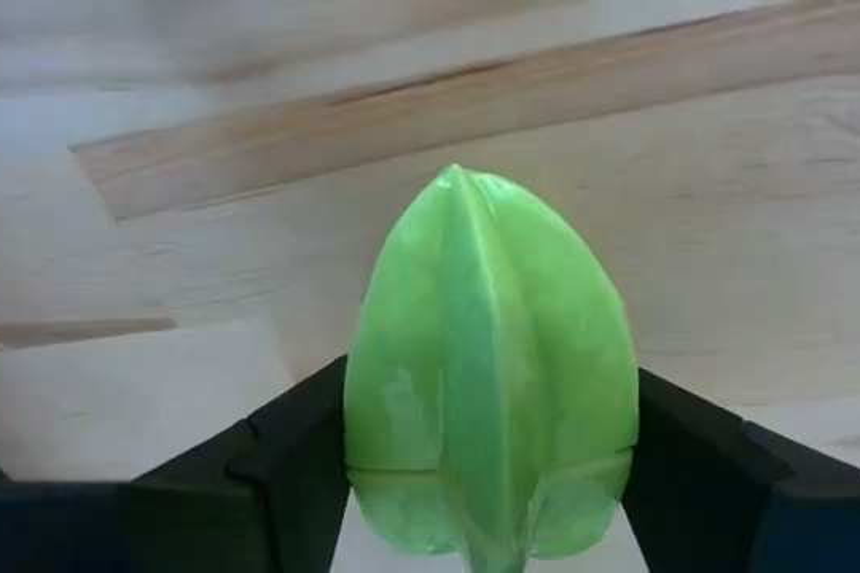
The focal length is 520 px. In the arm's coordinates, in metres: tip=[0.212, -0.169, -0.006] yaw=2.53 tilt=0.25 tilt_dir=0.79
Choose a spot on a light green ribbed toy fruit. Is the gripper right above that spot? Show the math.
Light green ribbed toy fruit: at (491, 382)
Going straight down, the gripper lands at: (487, 381)
Error right in the image ≈ -0.002 m
Error up in the image ≈ 0.023 m
Image right, in the arm's axes = (cos(yaw), sin(yaw)) = (cos(2.53), sin(2.53)) = (-0.819, 0.574)
Image up, in the arm's axes = (-sin(yaw), cos(yaw)) = (-0.574, -0.819)
Move = error right × image right + error up × image up = -0.002 × (-0.819, 0.574) + 0.023 × (-0.574, -0.819) = (-0.012, -0.020) m
Goal = tip + move = (0.212, -0.169) + (-0.012, -0.020) = (0.200, -0.189) m
Distance to move = √((-0.012)² + (-0.020)²) = 0.023 m
Lined up (within 0.02 m)? 0.023 ≥ 0.02, so no
